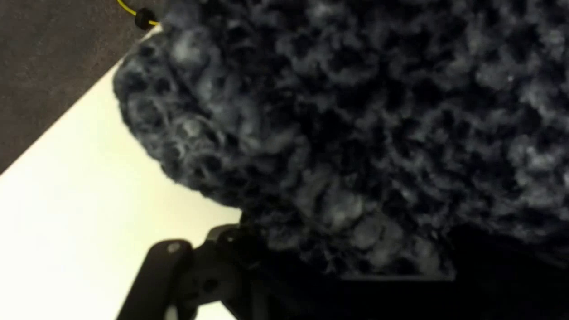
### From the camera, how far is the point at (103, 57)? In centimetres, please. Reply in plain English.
I'd say 112.6 cm.

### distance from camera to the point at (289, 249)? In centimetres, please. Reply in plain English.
Approximately 9.3 cm.

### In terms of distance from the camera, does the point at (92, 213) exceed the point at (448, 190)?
Yes

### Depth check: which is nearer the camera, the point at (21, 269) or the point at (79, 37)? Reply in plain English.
The point at (21, 269) is nearer.

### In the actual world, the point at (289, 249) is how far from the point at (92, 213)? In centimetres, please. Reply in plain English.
Estimated: 15.9 cm.

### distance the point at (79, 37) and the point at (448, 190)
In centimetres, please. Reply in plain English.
Looks like 134.2 cm.

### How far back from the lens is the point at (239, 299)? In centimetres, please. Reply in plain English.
The point at (239, 299) sits about 11.3 cm away.

